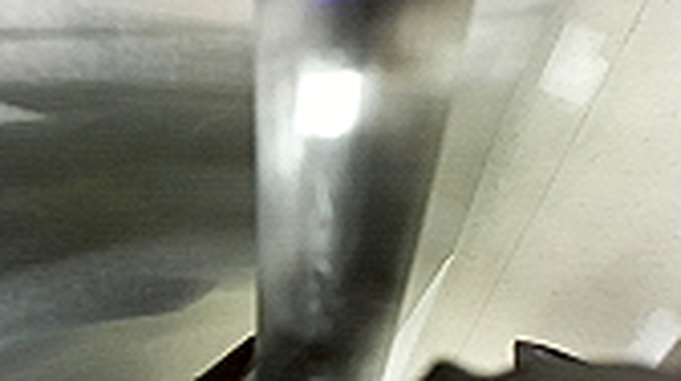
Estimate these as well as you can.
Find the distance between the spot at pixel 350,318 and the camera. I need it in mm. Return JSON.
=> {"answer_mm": 78}
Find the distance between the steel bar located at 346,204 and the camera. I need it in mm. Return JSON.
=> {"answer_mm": 67}
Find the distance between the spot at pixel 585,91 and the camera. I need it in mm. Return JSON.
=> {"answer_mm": 656}
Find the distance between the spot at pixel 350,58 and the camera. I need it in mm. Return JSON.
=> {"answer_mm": 58}
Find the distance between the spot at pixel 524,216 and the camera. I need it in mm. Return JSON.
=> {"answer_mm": 766}
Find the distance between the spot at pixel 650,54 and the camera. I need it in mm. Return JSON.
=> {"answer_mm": 594}
